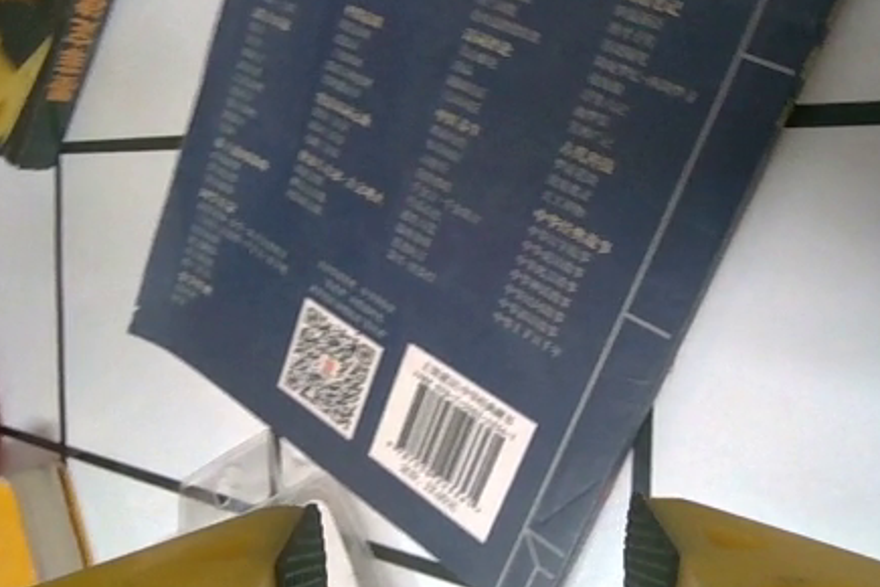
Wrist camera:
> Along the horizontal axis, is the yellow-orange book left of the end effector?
Yes
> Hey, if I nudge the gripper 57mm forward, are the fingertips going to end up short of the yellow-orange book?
Yes
